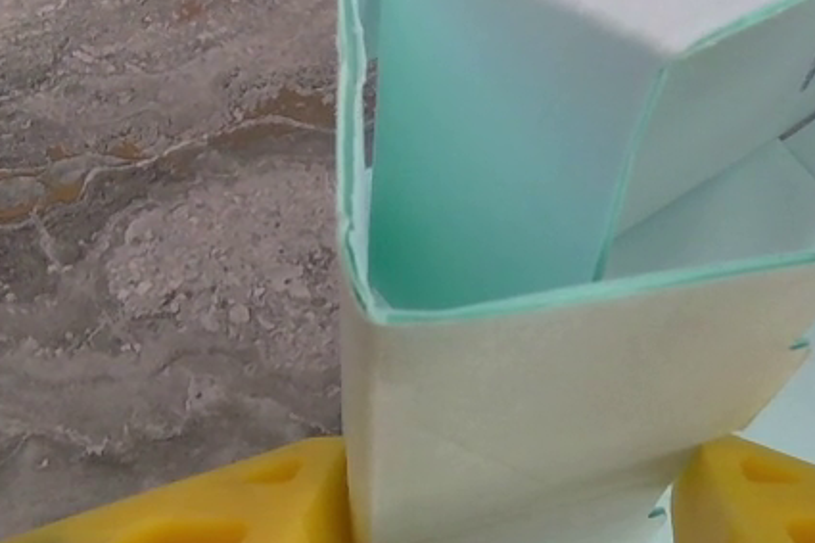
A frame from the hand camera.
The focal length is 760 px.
up/down move to align with the paper box at (514, 119) (tool frame) (inches): up 1.8
the paper box at (514, 119) camera range (inches): 2.9
